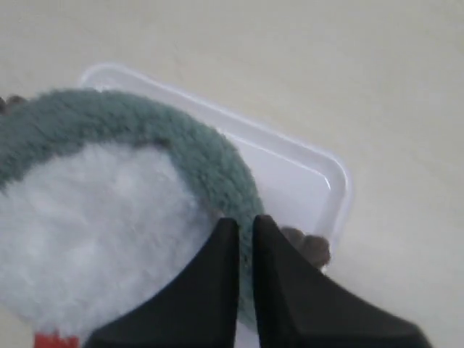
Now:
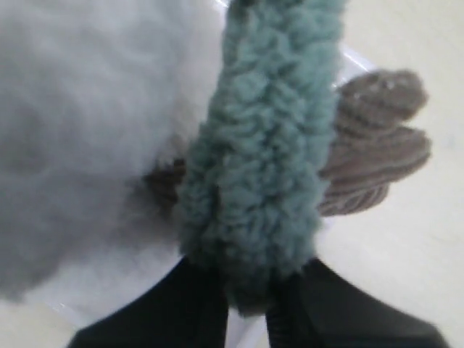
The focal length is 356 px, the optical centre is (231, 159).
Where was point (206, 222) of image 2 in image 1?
moved
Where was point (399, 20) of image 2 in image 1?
[339, 117]
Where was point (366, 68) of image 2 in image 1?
[324, 153]
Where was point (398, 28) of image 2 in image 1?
[339, 123]
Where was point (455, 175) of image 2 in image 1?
[402, 210]
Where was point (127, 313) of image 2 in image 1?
on the gripper
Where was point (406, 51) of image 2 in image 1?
[348, 136]
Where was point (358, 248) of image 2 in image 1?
[347, 273]
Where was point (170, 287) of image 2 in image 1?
on the gripper
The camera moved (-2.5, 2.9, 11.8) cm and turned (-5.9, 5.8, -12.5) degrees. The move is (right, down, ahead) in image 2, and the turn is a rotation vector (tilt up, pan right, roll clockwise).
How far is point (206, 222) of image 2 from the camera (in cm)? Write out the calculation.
Same point in image 1: it moved, so can't triangulate
Depth by eye ≈ 9.1 cm
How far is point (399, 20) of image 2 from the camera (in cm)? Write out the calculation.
Same point in image 1: (339, 117)
Lens distortion: small
With the camera's turn undone = (339, 117) rotated by (5.9, -5.8, 12.5) degrees = (312, 102)
Disparity in x = 312 − 399 = -87 px
Pixels from centre = 312 − 231 = 81 px
Depth = (focal length × move right − pixels from centre × move ahead) ÷ disparity = (356 × (-2.5) − 81 × 11.8) ÷ (-87) = (-890 − 955.8) ÷ (-87) = -1845.8 ÷ (-87) = 21.2 cm
